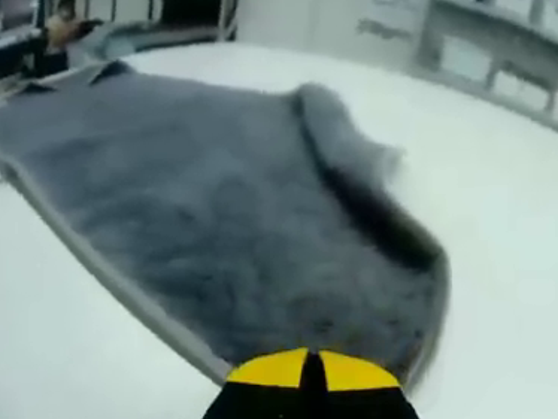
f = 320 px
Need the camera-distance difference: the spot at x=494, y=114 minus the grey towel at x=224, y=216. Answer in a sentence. From the viewpoint, the spot at x=494, y=114 is farther than the grey towel at x=224, y=216 by approximately 46.8 cm.
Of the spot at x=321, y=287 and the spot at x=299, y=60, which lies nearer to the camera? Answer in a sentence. Depth-wise, of the spot at x=321, y=287 and the spot at x=299, y=60, the nearer is the spot at x=321, y=287.
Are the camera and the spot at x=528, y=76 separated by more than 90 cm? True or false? true
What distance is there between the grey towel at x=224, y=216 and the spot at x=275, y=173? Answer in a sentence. The distance from the grey towel at x=224, y=216 to the spot at x=275, y=173 is 6.8 cm.
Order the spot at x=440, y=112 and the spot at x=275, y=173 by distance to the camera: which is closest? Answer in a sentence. Comparing the spot at x=440, y=112 with the spot at x=275, y=173, the nearer to the camera is the spot at x=275, y=173.
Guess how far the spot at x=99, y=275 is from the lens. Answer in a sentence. The camera sees the spot at x=99, y=275 at a depth of 13.9 cm.
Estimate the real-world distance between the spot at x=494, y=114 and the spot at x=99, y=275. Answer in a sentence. Measured in 3D, the distance from the spot at x=494, y=114 to the spot at x=99, y=275 is 86.7 cm.
